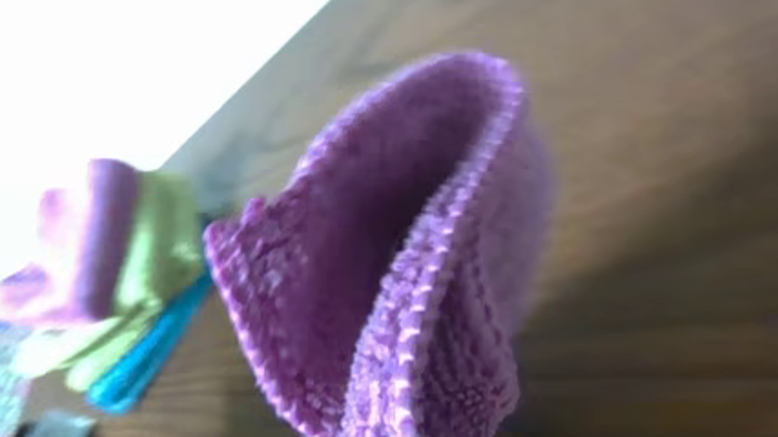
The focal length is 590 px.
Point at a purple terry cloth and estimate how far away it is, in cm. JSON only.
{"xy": [57, 294], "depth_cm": 39.5}
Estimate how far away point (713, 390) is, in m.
0.147
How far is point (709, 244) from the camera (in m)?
0.159
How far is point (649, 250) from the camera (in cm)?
17.2
